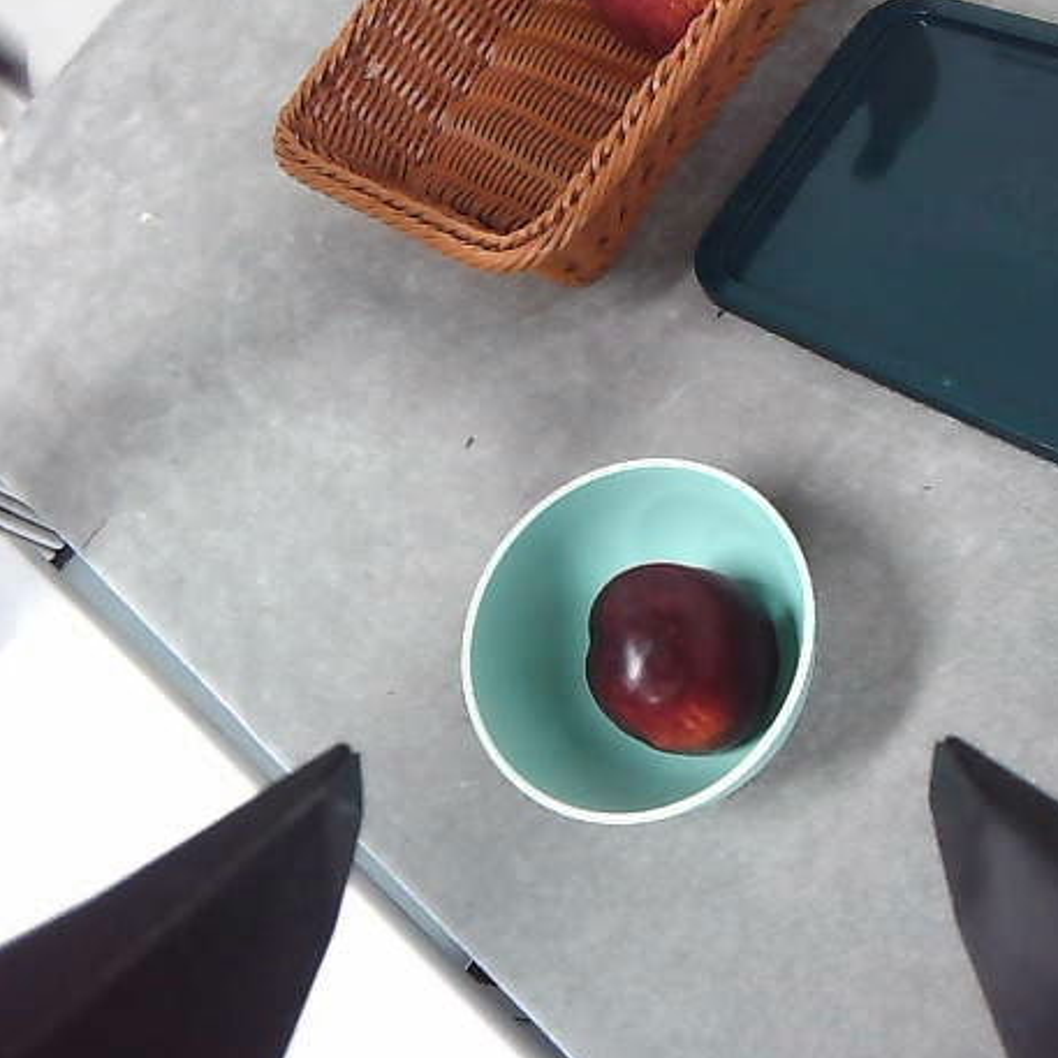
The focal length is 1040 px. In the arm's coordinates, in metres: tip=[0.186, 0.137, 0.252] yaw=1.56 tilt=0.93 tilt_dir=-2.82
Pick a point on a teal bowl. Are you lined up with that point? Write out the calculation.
Teal bowl: pixel (651, 510)
Going straight down, the gripper lands at: (951, 959)
Gap right in the image ≈ -0.080 m
Gap up in the image ≈ 0.147 m
Image right, in the arm's axes = (cos(yaw), sin(yaw)) = (cos(1.56), sin(1.56)) = (0.011, 1.000)
Image up, in the arm's axes = (-sin(yaw), cos(yaw)) = (-1.000, 0.011)
Move = gap right * image right + gap up * image up = -0.080 * (0.011, 1.000) + 0.147 * (-1.000, 0.011) = (-0.148, -0.078) m
New position = tip + move = (0.186, 0.137) + (-0.148, -0.078) = (0.038, 0.059) m
Distance to move = sqrt((-0.148)^2 + (-0.078)^2) = 0.167 m
Lined up (within 0.02 m)? 0.167 >= 0.02, so no
